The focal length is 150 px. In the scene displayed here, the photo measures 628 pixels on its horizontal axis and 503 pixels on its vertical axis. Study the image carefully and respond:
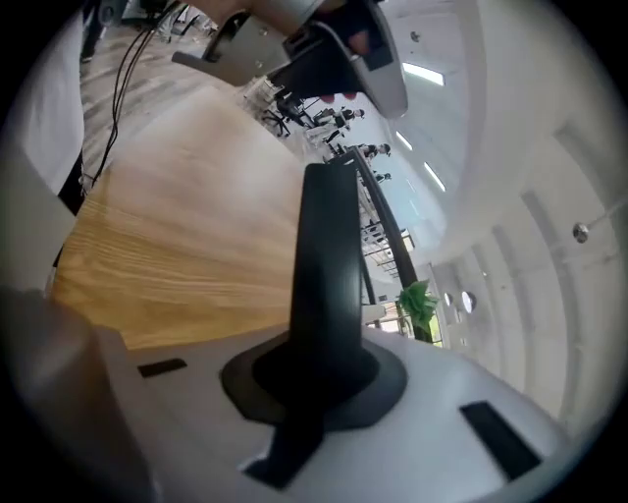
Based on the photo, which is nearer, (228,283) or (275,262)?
(228,283)

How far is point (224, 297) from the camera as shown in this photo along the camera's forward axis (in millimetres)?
203

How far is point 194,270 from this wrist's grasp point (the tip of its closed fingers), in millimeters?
183

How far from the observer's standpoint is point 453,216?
233.8 cm

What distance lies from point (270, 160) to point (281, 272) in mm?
358

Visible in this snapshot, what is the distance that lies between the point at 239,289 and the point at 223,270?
43 millimetres

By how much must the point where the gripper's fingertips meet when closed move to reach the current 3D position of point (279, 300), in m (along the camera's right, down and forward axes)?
(-0.073, 0.057, 0.194)

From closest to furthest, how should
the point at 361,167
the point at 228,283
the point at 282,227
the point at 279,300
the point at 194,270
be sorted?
the point at 194,270, the point at 228,283, the point at 279,300, the point at 282,227, the point at 361,167

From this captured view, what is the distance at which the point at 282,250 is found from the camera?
36.5 centimetres

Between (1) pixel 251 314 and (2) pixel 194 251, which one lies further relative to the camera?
(1) pixel 251 314

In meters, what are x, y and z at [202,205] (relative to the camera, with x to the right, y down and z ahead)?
(-0.192, -0.072, 0.208)

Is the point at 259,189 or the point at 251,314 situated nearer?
the point at 251,314

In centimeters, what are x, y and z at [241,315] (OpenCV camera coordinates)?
(-12.3, 11.1, 21.7)

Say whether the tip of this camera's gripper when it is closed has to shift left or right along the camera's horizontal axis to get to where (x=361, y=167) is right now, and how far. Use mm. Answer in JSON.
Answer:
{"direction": "right", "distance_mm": 327}

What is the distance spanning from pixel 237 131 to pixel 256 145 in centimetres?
7.2

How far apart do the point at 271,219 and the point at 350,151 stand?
3.520 ft

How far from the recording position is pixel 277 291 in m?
0.30

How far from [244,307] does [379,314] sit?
0.44 metres

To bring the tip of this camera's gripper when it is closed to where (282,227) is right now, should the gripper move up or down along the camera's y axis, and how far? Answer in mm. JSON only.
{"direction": "up", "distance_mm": 110}

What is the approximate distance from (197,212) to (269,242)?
0.16m

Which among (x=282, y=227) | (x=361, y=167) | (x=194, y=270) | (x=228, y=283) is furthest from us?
(x=361, y=167)

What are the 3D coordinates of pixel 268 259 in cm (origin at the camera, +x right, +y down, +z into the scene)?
(-10.5, 2.5, 31.2)

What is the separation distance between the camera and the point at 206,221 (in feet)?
0.69

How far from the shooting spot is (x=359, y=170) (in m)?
0.97

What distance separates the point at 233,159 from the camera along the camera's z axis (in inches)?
11.44

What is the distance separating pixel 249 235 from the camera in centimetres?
28.5

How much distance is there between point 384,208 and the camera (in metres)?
0.79
